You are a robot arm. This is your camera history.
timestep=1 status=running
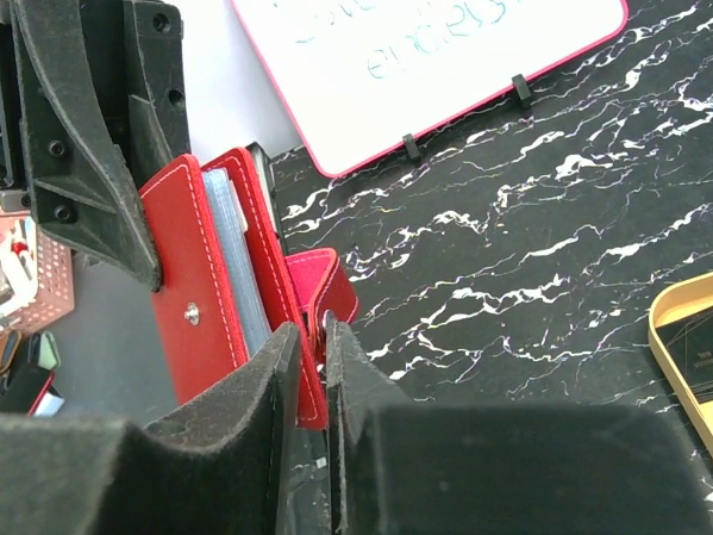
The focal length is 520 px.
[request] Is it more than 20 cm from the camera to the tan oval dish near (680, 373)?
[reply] yes
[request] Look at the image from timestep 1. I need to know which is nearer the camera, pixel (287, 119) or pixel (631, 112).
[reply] pixel (631, 112)
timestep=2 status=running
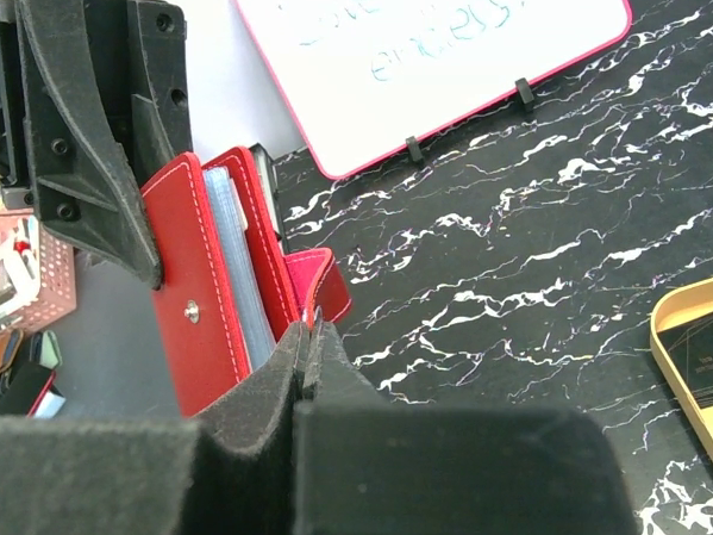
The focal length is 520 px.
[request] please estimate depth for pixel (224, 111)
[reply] 78 cm
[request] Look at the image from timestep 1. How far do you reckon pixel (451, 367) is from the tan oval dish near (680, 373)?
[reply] 19 cm
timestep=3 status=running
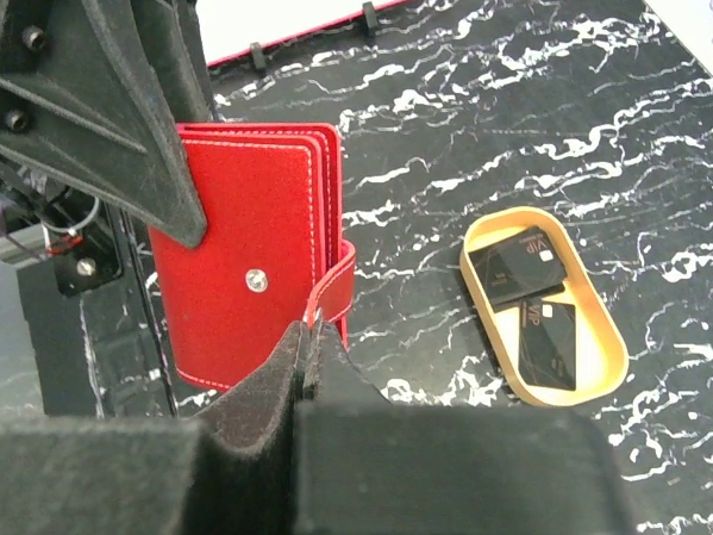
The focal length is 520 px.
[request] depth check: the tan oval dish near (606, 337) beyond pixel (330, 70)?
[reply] no
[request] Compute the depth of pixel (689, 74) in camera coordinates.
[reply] 63 cm
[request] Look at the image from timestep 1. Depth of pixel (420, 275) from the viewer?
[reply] 59 cm
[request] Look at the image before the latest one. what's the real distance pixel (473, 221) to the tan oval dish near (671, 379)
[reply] 26 cm
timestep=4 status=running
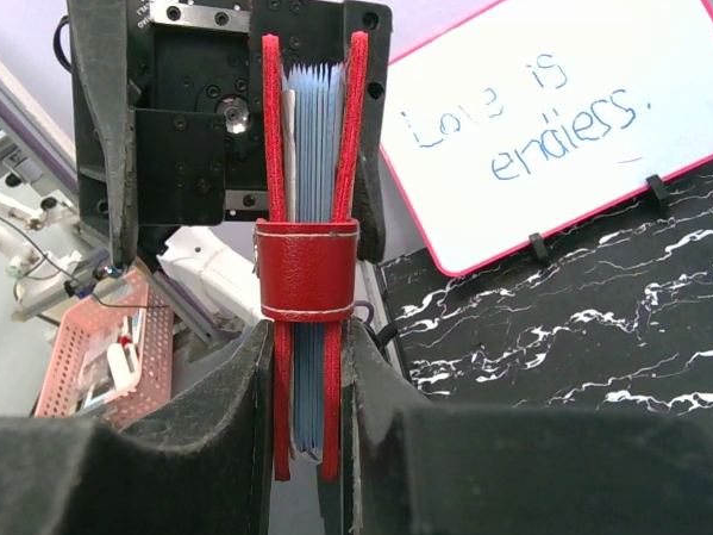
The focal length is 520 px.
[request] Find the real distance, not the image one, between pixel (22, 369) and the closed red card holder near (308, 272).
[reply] 293 cm
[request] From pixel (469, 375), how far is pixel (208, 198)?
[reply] 43 cm
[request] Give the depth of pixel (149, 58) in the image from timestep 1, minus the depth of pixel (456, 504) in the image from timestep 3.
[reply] 19 cm
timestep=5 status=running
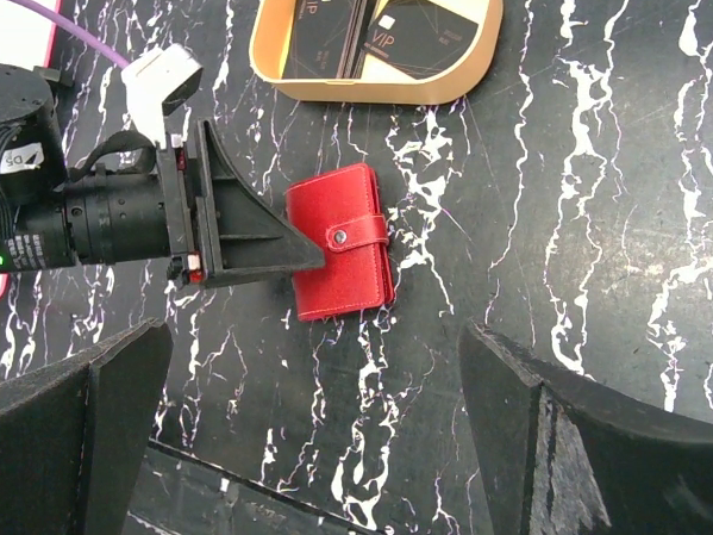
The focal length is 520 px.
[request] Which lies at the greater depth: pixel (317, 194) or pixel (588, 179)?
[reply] pixel (317, 194)
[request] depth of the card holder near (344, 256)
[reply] 37 cm
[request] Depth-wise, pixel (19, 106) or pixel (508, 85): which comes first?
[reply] pixel (19, 106)
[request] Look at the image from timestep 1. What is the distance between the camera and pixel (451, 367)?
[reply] 52 cm
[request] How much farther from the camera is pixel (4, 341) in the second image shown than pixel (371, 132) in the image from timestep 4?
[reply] 58 cm
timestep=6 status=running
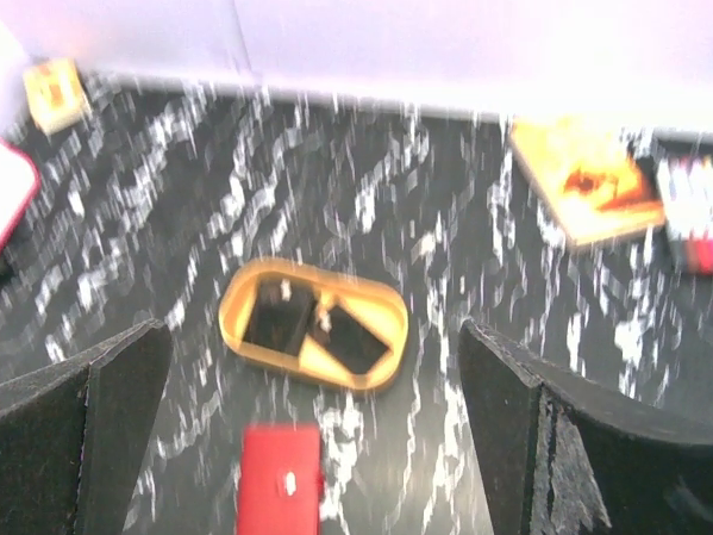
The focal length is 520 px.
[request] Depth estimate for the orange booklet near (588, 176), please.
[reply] 60 cm
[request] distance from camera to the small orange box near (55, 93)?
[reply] 78 cm
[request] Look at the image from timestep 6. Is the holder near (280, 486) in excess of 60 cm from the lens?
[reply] no
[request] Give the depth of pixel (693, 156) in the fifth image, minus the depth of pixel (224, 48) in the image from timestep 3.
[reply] -33 cm
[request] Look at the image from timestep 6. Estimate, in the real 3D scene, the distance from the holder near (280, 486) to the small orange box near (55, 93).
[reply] 69 cm
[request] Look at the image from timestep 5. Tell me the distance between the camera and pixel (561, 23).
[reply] 34 cm
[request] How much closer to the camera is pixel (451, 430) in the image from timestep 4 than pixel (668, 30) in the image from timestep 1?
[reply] 60 cm
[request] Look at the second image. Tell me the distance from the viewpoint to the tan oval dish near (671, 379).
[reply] 41 cm
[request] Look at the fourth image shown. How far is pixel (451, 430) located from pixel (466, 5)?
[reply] 73 cm
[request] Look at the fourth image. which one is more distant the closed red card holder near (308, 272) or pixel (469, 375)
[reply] pixel (469, 375)
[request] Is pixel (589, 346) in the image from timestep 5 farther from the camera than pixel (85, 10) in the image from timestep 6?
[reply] no
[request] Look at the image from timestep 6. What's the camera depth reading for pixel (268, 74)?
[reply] 75 cm
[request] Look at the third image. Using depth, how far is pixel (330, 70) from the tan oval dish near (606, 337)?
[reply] 44 cm
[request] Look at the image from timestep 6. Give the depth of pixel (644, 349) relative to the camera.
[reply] 52 cm
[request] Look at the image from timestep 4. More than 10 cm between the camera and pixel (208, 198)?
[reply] yes
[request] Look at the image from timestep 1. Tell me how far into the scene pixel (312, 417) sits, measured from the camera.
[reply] 18 cm
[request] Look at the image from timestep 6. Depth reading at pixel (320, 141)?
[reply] 70 cm
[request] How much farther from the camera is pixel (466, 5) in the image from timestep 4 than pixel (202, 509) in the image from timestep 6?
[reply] 18 cm
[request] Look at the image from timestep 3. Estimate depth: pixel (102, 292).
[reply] 54 cm
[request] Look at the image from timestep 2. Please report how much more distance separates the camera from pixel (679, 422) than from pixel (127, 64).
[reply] 20 cm
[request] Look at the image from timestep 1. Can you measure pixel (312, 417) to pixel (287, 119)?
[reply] 70 cm
